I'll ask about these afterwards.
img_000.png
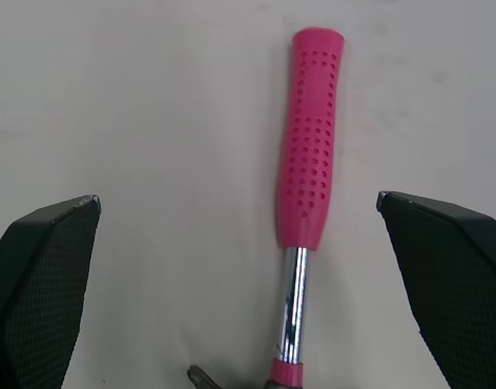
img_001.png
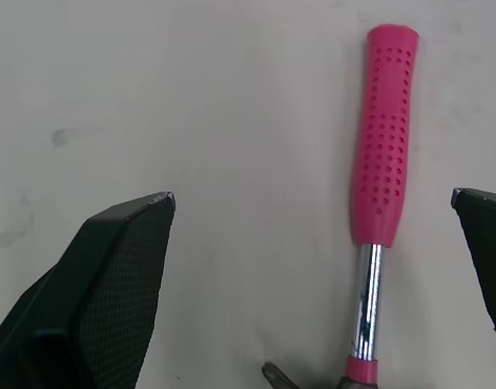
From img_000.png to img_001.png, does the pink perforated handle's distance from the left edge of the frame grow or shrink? grow
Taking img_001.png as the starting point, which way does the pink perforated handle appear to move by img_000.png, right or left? left
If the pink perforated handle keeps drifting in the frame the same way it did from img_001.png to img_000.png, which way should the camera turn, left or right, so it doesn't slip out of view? left
